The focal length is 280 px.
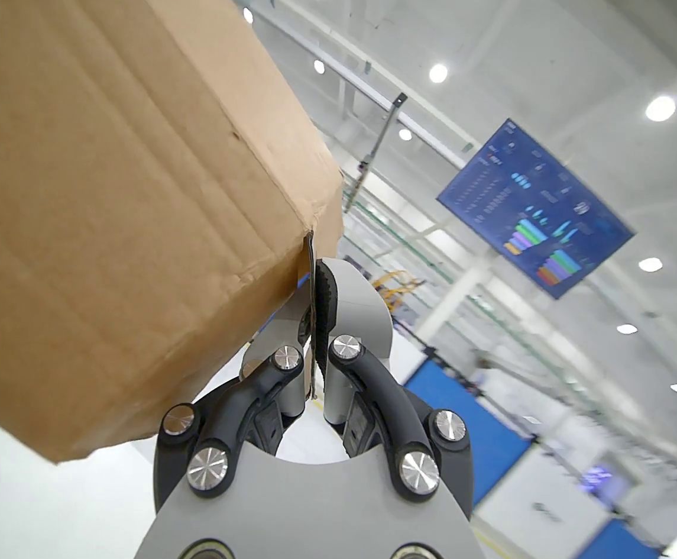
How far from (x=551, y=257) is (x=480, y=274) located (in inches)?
27.33

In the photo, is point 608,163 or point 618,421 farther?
point 618,421

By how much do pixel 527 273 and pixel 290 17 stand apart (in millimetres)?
4483

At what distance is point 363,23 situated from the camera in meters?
3.391

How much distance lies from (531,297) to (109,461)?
531.7cm

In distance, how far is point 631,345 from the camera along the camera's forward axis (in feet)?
14.930

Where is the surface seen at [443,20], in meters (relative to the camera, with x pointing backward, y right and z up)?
(-2.887, 1.081, 2.679)

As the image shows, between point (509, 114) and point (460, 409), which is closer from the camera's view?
point (460, 409)

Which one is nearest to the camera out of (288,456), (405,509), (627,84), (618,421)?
(405,509)

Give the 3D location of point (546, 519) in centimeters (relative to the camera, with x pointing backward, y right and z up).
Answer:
(-269.7, 196.9, -228.4)

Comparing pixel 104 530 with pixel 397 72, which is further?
pixel 397 72

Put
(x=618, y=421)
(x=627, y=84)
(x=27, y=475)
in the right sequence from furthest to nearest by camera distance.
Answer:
1. (x=618, y=421)
2. (x=627, y=84)
3. (x=27, y=475)

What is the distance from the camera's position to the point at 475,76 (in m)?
3.173

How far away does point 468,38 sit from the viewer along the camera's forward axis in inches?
113.90

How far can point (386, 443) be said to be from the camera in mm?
67

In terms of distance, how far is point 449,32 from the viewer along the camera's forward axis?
2.948m

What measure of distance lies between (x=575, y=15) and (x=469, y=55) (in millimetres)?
1009

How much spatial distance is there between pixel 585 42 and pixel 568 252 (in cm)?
188.0

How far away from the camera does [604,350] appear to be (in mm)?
4624

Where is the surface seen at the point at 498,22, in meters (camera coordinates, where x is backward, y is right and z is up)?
(-2.618, 1.508, 2.429)

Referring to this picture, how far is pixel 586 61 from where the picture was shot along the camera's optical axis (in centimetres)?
244.2

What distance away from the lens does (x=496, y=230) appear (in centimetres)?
298.6

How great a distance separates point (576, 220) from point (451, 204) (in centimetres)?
128.2
